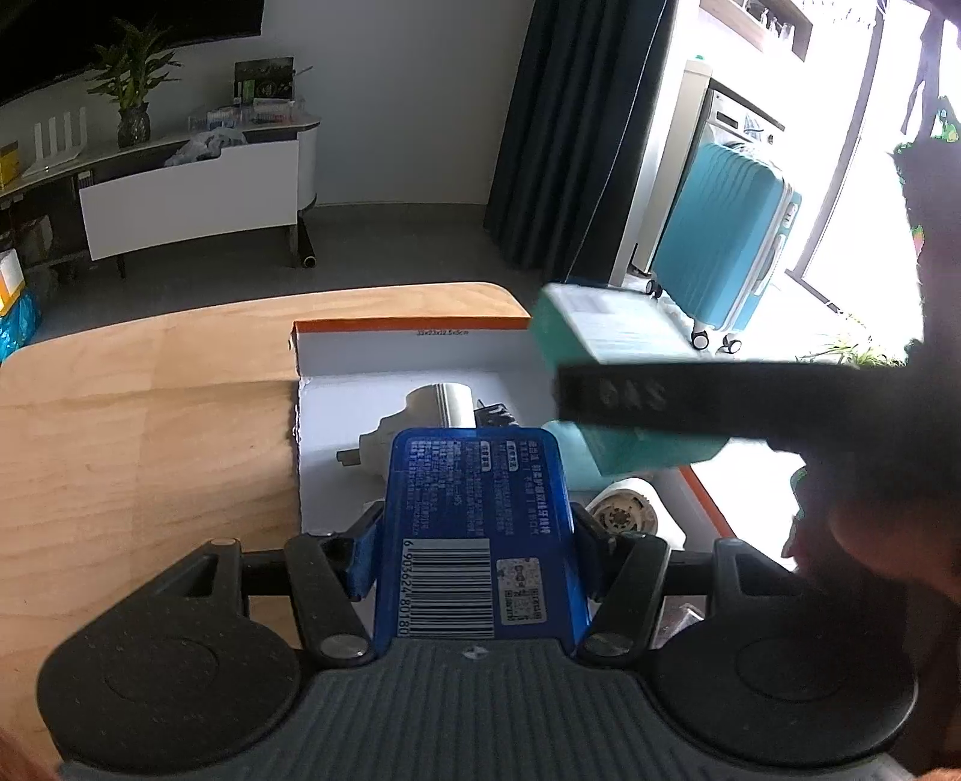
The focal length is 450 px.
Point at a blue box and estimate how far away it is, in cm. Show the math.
Pixel: (475, 481)
Edges: (381, 543), (573, 537)
Apparent span = √((573 − 381)² + (543 − 537)²) = 192 px
True span ≈ 5.3 cm
Distance from the camera = focal length × true span / apparent span = 450 × 5.3 / 192 = 12.4 cm
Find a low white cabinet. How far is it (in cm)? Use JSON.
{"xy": [193, 191], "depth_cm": 81.4}
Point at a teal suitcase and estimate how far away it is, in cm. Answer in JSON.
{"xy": [727, 227], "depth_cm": 105.7}
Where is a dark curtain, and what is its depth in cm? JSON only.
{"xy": [565, 149], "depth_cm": 110.0}
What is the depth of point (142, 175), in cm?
71.5
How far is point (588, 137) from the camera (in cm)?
101.2
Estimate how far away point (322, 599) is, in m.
0.073
